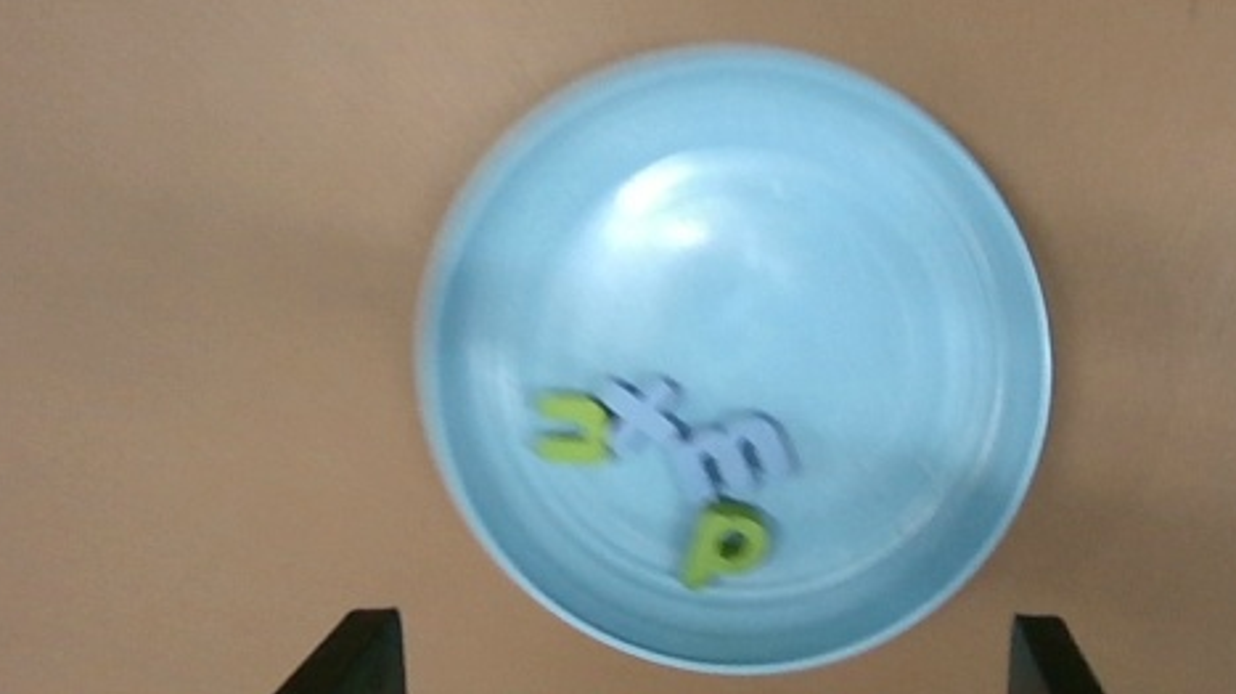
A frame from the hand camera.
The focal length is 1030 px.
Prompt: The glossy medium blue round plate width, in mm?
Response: 200

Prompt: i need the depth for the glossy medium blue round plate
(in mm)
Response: 344

